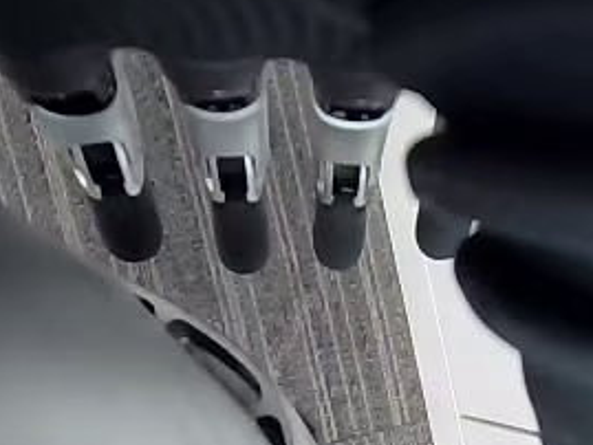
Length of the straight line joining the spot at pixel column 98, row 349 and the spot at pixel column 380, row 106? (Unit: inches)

Somewhere around 3.6 inches.

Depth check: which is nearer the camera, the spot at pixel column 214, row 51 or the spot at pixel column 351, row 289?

The spot at pixel column 214, row 51 is nearer the lens.

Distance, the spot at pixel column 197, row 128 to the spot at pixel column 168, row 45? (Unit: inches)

I'd say 3.3 inches.

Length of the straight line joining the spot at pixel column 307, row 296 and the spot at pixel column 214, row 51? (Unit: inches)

Roughly 22.6 inches.

